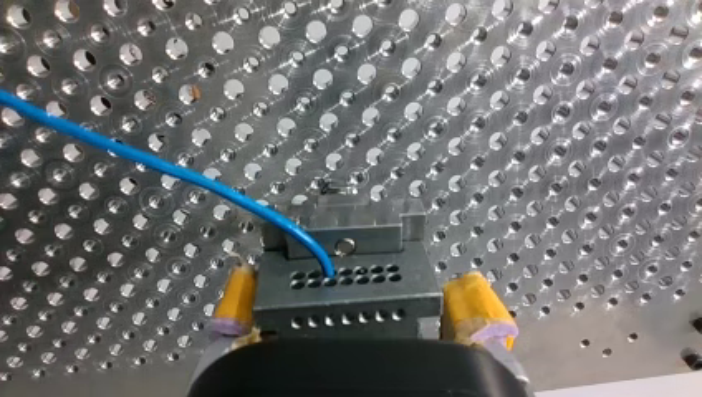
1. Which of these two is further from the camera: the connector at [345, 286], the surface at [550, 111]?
The surface at [550, 111]
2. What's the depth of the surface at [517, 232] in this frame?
26.8 cm
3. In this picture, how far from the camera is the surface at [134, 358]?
29.5 cm
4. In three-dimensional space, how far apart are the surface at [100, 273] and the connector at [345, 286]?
19.9 cm
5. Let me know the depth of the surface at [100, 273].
26.7 cm
